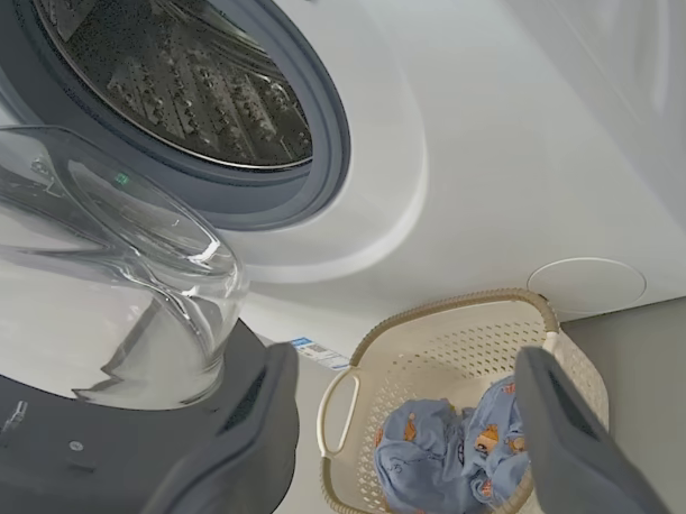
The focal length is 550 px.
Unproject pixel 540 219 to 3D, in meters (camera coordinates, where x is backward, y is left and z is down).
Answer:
(-0.435, -0.158, -0.030)

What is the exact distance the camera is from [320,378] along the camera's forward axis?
0.911m

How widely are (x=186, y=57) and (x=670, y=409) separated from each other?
0.606 m

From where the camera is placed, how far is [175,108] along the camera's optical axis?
637 millimetres

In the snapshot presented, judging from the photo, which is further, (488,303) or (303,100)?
(488,303)

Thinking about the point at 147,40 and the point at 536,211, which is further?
the point at 147,40

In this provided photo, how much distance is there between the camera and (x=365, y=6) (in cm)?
32.9

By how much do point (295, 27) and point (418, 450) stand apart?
375 mm

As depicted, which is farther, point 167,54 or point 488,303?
point 167,54

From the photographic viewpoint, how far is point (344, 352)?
2.567 ft

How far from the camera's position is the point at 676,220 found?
39.7 cm

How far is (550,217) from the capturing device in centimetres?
42.9

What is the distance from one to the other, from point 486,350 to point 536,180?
0.252 meters

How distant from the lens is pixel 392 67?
1.202 feet

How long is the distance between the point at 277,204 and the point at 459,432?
286 mm

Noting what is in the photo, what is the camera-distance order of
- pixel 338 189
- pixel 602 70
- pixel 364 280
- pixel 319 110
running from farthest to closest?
pixel 364 280 > pixel 338 189 > pixel 319 110 > pixel 602 70

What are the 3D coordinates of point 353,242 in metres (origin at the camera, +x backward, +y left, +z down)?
(-0.568, -0.012, -0.013)

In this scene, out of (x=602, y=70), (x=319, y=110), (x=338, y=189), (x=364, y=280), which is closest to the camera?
(x=602, y=70)

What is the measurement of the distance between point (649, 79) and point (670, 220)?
0.124 meters

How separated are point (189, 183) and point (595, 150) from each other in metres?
0.397

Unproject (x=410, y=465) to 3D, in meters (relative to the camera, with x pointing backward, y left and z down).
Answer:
(-0.512, -0.063, 0.195)

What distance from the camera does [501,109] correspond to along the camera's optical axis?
1.165ft

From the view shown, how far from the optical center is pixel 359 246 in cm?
56.7
